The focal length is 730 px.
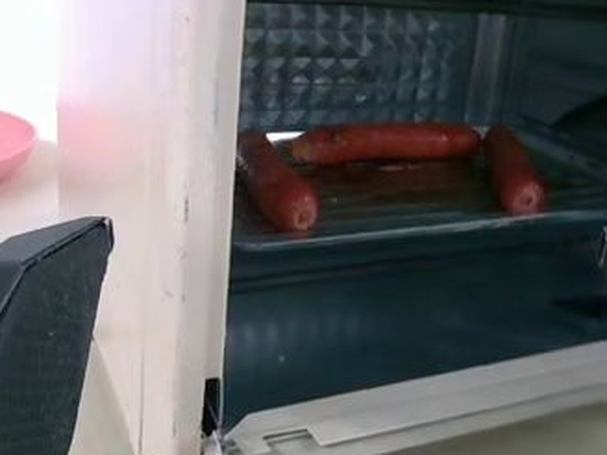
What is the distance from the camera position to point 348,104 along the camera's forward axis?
48.5 cm

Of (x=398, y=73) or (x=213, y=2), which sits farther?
(x=398, y=73)

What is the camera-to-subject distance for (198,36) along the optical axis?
17.3 cm

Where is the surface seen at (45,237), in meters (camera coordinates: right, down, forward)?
(-0.031, 0.001, 0.089)

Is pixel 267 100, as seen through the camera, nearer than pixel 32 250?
No

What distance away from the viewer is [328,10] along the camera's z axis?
437 millimetres

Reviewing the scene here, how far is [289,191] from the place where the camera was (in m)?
0.308

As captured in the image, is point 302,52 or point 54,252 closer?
point 54,252

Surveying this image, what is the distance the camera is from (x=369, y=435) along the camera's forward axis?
0.722ft

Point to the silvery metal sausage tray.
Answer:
[426, 196]

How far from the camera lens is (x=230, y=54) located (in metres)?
0.177

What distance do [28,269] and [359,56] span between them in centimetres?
41.5

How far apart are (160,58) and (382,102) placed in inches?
12.73

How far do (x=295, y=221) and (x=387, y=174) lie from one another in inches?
4.81

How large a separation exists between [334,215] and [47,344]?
27.3cm

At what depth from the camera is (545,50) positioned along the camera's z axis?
469 millimetres

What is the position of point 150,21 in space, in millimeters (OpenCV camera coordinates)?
(-40, -54, 189)

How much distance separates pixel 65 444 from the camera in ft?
0.281
